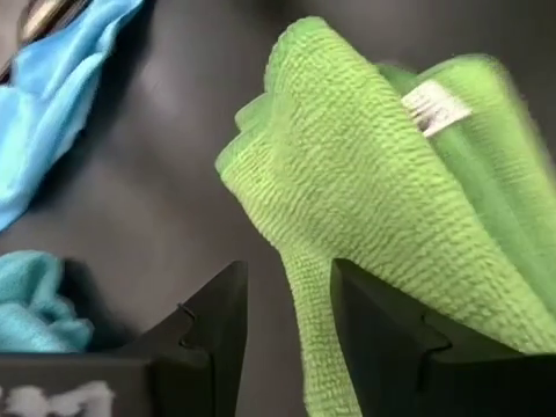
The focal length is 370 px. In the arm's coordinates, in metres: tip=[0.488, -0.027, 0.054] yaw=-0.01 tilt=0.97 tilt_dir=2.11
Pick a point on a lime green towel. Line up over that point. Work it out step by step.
Lime green towel: at (311, 337)
Where the gripper would land: (303, 281)
Error right in the picture ≈ -0.002 m
Error up in the picture ≈ -0.016 m
Picture right, in the arm's axes = (cos(yaw), sin(yaw)) = (cos(-0.01), sin(-0.01)) = (1.000, -0.010)
Picture up, in the arm's axes = (-sin(yaw), cos(yaw)) = (0.010, 1.000)
Move = error right × picture right + error up × picture up = -0.002 × (1.000, -0.010) + (-0.016) × (0.010, 1.000) = (-0.002, -0.016) m
Target = tip + move = (0.488, -0.027) + (-0.002, -0.016) = (0.486, -0.043) m
Distance to move = √((-0.002)² + (-0.016)²) = 0.016 m
Already lined up (within 0.02 m)? 0.016 < 0.02, so yes
